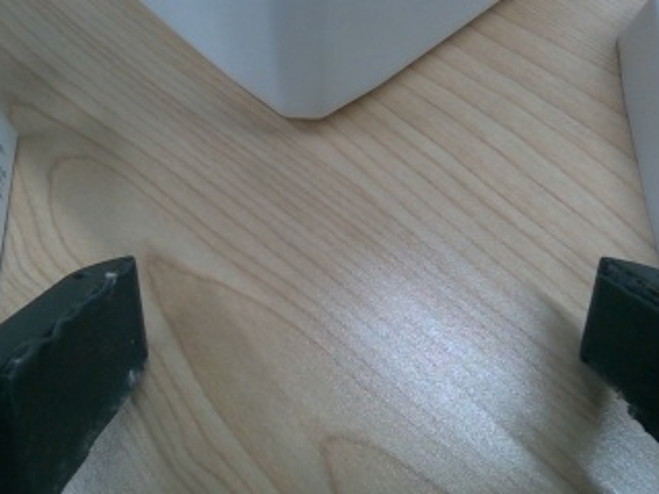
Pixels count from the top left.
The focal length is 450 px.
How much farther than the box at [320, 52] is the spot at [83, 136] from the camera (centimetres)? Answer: 2.4cm
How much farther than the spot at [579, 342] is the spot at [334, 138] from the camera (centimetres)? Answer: 2.5cm
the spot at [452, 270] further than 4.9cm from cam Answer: yes
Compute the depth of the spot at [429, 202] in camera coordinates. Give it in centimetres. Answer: 11.4cm
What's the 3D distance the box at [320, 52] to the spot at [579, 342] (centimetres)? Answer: 8.6cm
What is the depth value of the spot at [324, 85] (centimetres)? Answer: 10.9cm
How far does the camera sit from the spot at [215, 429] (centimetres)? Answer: 9.0cm
